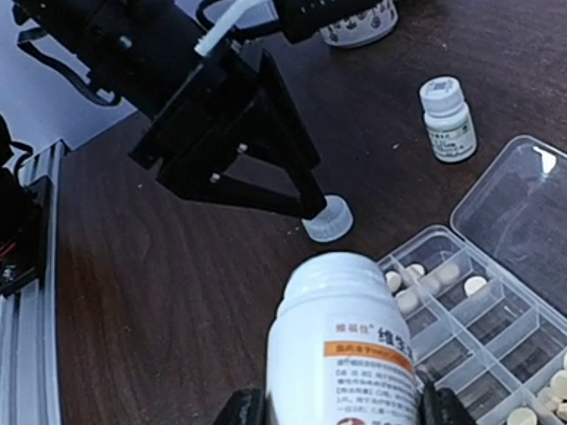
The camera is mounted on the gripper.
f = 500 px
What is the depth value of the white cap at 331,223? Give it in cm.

approx. 29.7 cm

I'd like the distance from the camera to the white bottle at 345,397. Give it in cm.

approx. 8.0 cm

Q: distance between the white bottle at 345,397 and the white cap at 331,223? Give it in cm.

approx. 21.7 cm

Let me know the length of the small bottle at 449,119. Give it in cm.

approx. 5.6 cm

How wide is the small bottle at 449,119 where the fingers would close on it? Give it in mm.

approx. 28 mm

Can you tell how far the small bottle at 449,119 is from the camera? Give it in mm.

approx. 303 mm

